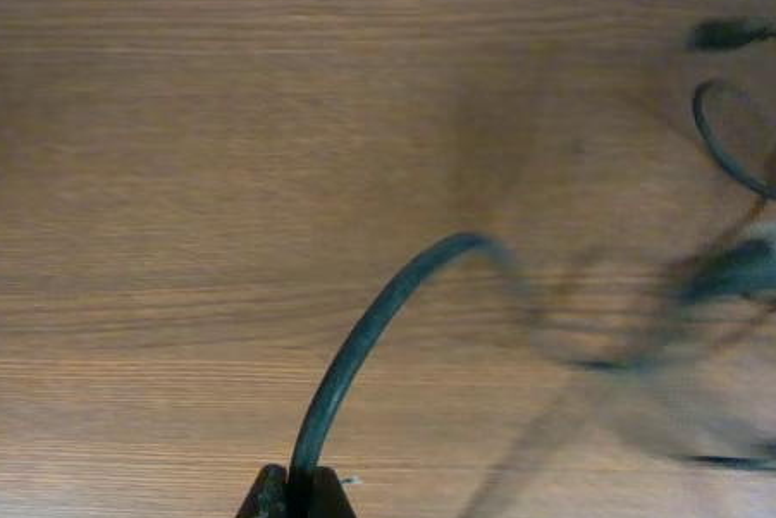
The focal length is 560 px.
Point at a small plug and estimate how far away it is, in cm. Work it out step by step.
Pixel: (720, 33)
Edge pixels: (690, 34), (768, 34)
Size in the image = 768 − 690 = 78 px
True size ≈ 4.1 cm
Depth = focal length × true size / size in the image = 560 × 4.1 / 78 = 29.4 cm
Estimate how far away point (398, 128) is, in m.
0.311
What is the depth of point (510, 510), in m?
0.284
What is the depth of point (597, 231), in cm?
29.8
